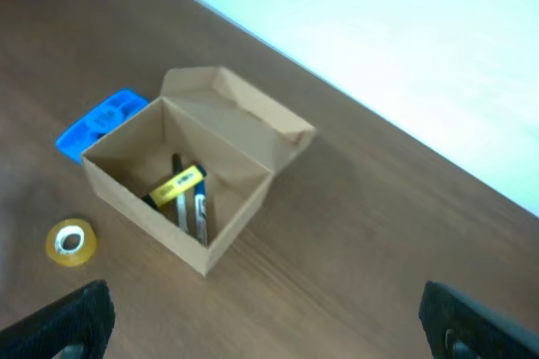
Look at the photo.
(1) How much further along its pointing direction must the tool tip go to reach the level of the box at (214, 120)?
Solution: 15.1 in
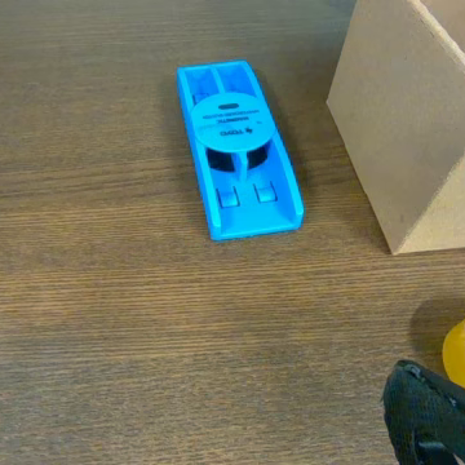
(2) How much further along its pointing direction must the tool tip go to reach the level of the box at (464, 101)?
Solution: 4.0 in
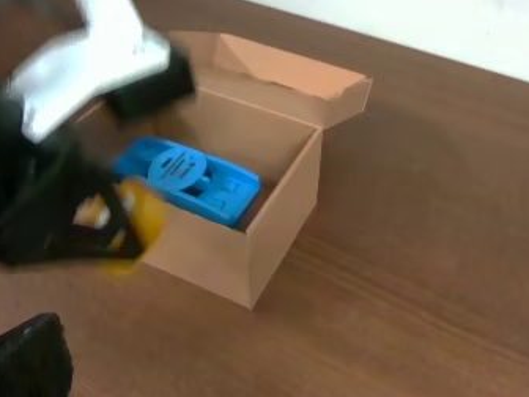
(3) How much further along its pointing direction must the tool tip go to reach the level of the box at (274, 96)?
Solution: 16.5 in
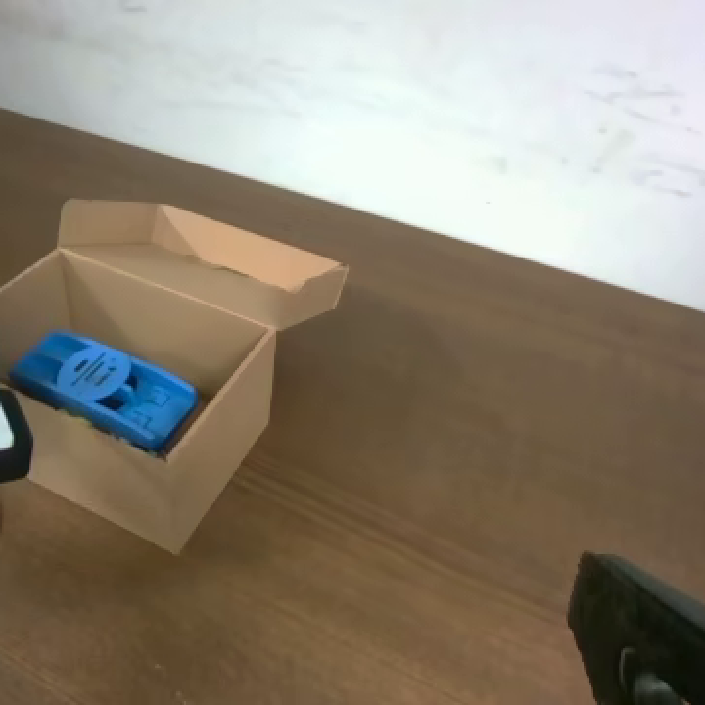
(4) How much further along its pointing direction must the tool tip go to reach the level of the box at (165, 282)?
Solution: 15.4 in
